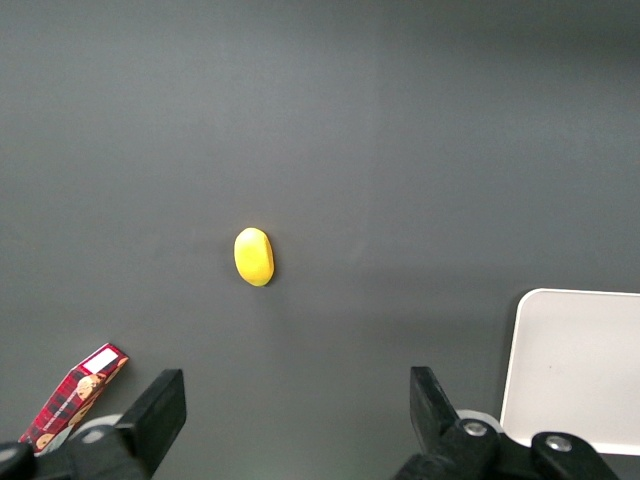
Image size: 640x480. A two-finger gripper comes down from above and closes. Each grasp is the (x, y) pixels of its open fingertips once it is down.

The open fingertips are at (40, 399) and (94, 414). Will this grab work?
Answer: Yes

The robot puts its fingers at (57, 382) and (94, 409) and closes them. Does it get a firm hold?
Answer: Yes

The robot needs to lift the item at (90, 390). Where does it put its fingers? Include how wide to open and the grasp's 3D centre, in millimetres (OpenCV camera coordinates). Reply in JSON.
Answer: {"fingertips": [[56, 383], [95, 408]], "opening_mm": 67, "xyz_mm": [-364, 223, 568]}

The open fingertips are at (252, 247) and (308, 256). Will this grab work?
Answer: No

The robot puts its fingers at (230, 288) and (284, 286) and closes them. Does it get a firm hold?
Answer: No

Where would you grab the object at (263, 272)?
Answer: [[231, 255], [280, 256]]

